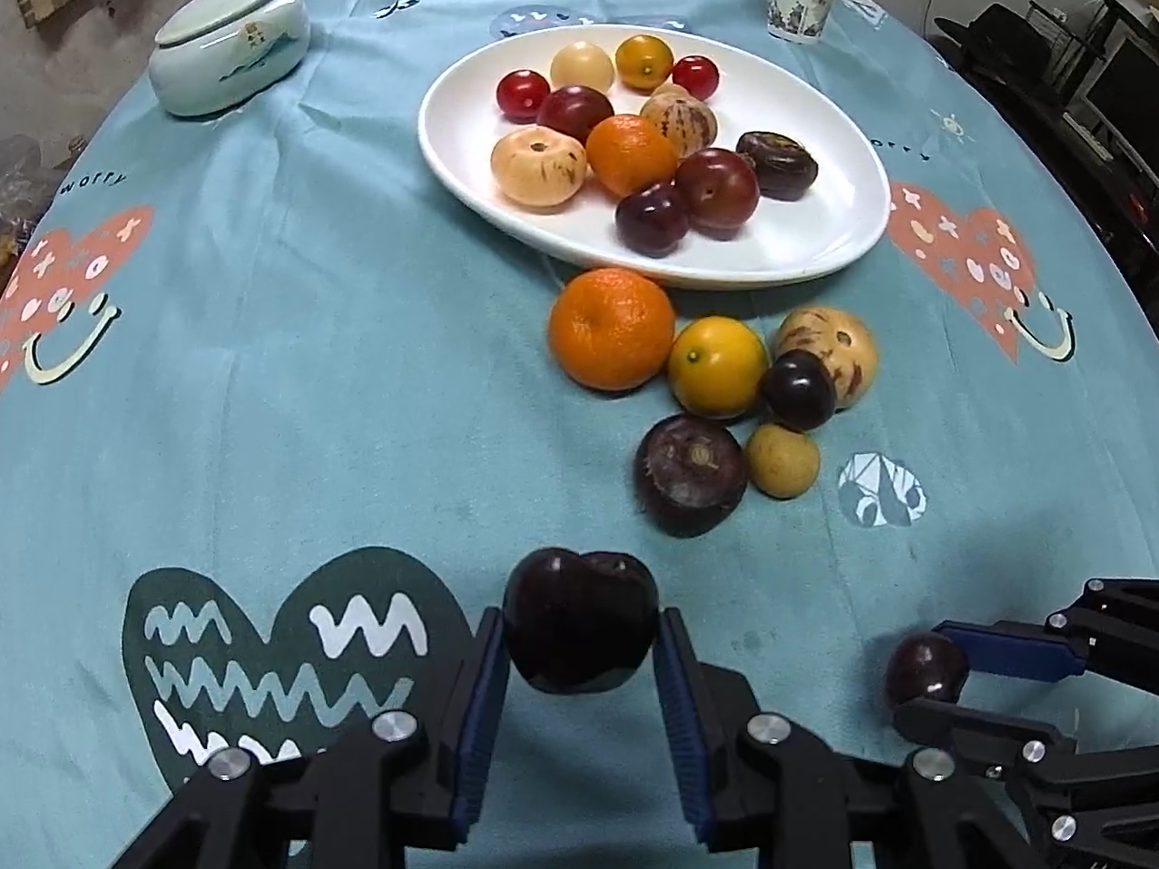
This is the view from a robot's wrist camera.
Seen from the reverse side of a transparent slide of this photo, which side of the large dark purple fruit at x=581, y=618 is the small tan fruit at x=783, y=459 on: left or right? left
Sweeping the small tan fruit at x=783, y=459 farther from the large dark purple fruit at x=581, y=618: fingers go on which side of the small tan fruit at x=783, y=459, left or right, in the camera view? left
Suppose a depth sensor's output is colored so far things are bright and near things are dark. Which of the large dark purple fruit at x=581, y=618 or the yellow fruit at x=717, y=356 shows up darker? the large dark purple fruit
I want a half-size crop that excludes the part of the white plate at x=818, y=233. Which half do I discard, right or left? right
